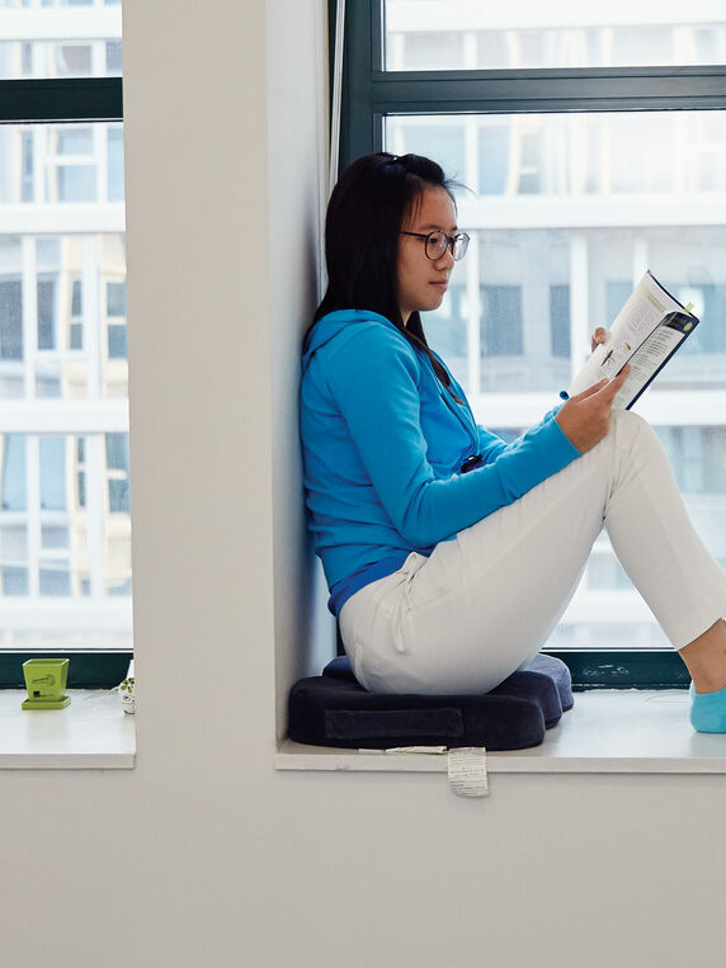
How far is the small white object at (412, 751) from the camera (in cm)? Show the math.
Endpoints: (385, 750), (446, 751)
Actual size ≈ 7.4 cm
Apparent size = sqrt((446 - 385)^2 + (751 - 750)^2) = 61 px
Focal length ≈ 1330 px
Distance = focal length * actual size / apparent size = 1330 * 7.4 / 61 = 161.3 cm
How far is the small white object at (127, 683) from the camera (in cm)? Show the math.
Endpoints: (132, 657), (132, 715)
Actual size ≈ 8.3 cm
Apparent size = 715 - 657 = 58 px
Distance = focal length * actual size / apparent size = 1330 * 8.3 / 58 = 190.3 cm
